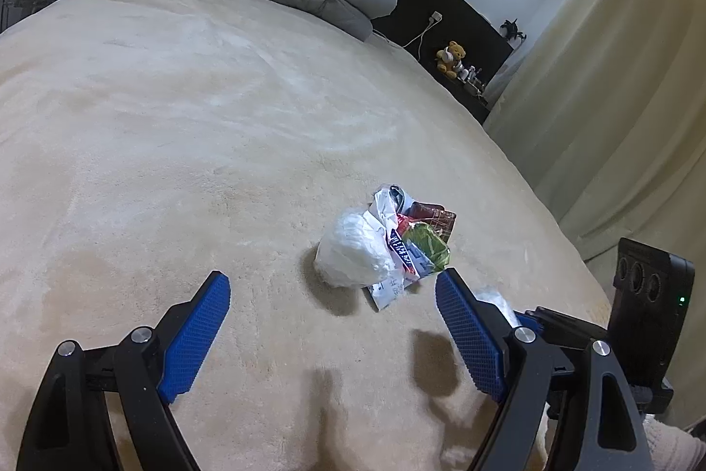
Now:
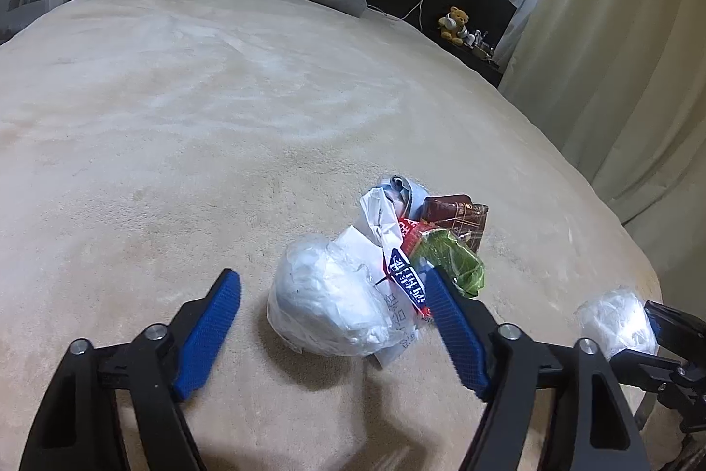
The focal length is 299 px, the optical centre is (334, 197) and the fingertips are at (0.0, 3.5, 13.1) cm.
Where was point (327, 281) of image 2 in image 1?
[364, 231]
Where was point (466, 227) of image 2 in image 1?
[439, 226]
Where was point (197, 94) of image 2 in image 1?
[247, 101]
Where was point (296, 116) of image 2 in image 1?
[322, 132]
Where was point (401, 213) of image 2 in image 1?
[396, 209]
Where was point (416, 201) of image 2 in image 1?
[406, 204]
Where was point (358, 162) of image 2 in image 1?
[365, 173]
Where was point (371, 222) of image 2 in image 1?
[379, 210]
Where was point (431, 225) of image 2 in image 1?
[416, 220]
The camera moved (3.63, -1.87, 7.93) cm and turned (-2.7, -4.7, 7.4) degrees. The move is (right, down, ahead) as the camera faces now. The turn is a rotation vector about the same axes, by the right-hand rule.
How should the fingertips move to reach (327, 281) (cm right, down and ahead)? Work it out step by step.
Match in image 1: (364, 231)
Lens distortion: small
Without the rotation = (364, 231) rotated by (2.7, 4.7, -7.4) degrees = (392, 211)
Disparity in y = 211 − 281 = -70 px
Pixels from centre = 211 − 197 = 14 px
Depth = (focal length × move down − pixels from centre × move ahead) / disparity = (299 × (-1.87) − 14 × 7.93) / (-70) = (-559.13 − 111.02) / (-70) = -670.15 / (-70) = 9.6 cm
Right of the camera = (x − centre x) × depth / focal length = (327 − 334) × 9.6 / 299 = -0.2 cm
Down from the camera = (y − centre y) × depth / focal length = (281 − 197) × 9.6 / 299 = 2.7 cm
From the fingertips = (right, down, depth) − fingertips = (-0.2, 2.7, 9.6) − (0.0, 3.5, 13.1) = (-0.2, -0.8, -3.5) cm
Would the fingertips close on that exact spot? maybe
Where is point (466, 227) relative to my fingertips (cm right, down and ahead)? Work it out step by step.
Match in image 1: (439, 226)
Lens distortion: small
Without the rotation = (439, 226) rotated by (2.7, 4.7, -7.4) degrees = (469, 197)
Disparity in y = 197 − 227 = -30 px
Pixels from centre = 197 − 197 = 0 px
Depth = (focal length × move down − pixels from centre × move ahead) / disparity = (299 × (-1.87) − 0 × 7.93) / (-30) = (-559.13 − 0) / (-30) = -559.13 / (-30) = 18.6 cm
Right of the camera ≈ 8.8 cm
Down from the camera ≈ 2.0 cm
From the fingertips = (right, down, depth) − fingertips = (8.8, 2.0, 18.6) − (0.0, 3.5, 13.1) = (8.8, -1.5, 5.5) cm
Would the fingertips close on that exact spot? no
